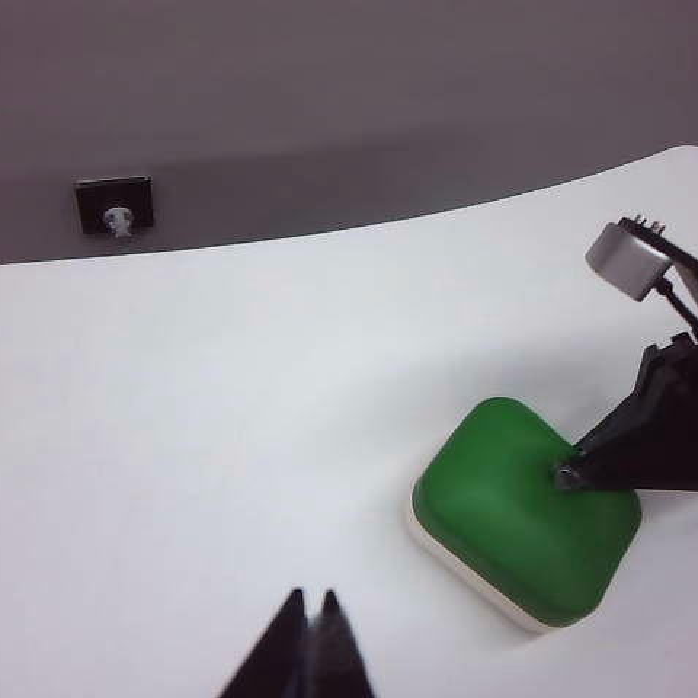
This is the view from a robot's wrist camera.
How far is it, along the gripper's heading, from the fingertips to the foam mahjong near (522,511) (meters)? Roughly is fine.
0.18 meters.
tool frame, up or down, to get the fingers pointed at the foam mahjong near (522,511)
Down.
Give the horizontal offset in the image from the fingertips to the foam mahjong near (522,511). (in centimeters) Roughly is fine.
8 centimeters right.
